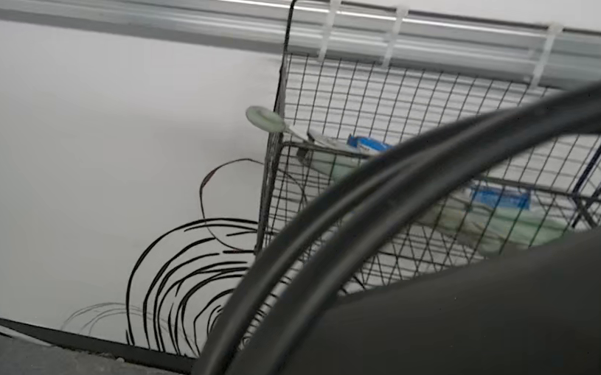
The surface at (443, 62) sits 16.4 inches from the camera.
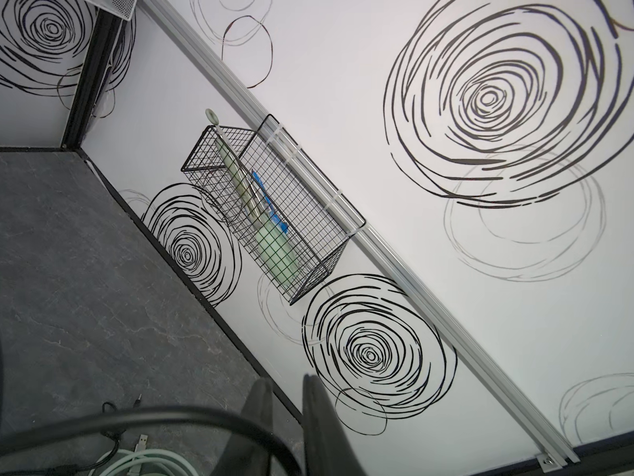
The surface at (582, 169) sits 16.6 inches from the camera.
